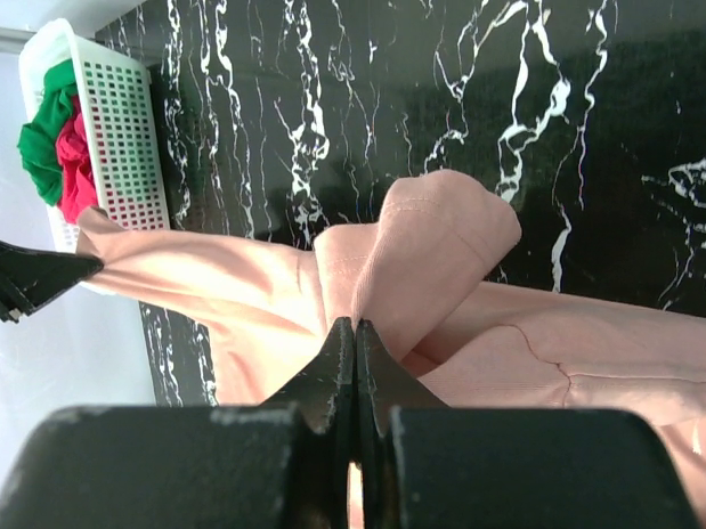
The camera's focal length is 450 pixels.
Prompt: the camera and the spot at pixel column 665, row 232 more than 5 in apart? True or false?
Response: true

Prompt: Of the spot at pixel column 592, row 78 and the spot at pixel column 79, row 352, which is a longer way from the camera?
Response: spot at pixel column 79, row 352

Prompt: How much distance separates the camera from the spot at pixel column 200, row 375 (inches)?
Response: 28.3

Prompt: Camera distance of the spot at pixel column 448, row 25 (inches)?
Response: 12.4

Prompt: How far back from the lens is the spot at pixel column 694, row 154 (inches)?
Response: 9.2

